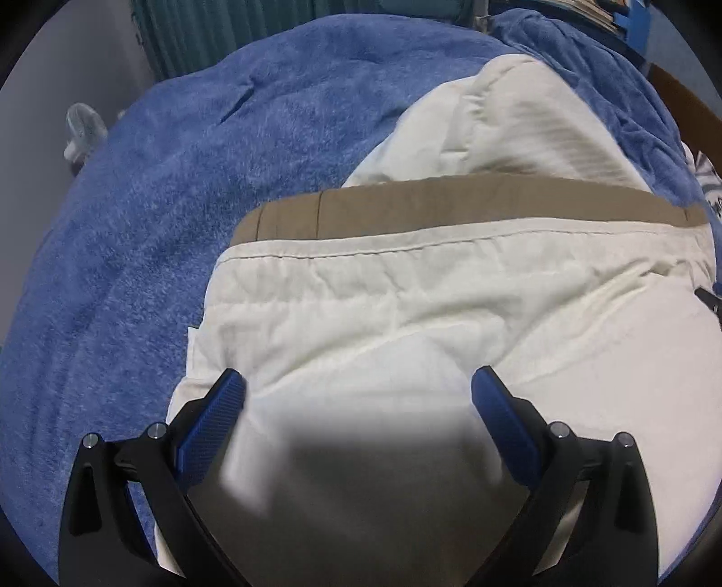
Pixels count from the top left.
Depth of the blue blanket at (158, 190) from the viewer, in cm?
Depth: 20.0 centimeters.

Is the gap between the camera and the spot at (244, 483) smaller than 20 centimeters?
yep

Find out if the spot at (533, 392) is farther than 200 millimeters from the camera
nope

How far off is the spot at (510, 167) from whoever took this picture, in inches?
The depth is 4.3 inches.

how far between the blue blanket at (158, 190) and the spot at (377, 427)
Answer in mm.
Around 268 millimeters, point to point.

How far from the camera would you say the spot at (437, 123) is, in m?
I'd estimate 0.122 meters.

